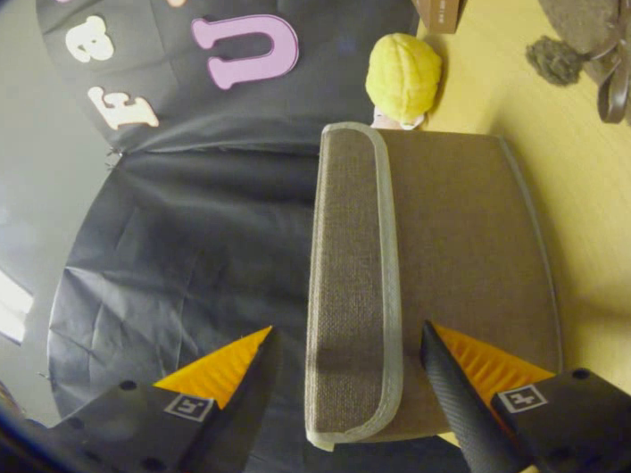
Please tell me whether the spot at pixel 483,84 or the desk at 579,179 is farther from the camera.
spot at pixel 483,84
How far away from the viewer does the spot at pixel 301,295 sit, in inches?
30.2
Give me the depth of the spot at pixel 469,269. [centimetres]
16.4
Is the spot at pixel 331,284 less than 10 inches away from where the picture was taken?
Yes.
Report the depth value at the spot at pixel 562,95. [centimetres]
13.3
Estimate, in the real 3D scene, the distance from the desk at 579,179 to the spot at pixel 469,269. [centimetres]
11.2
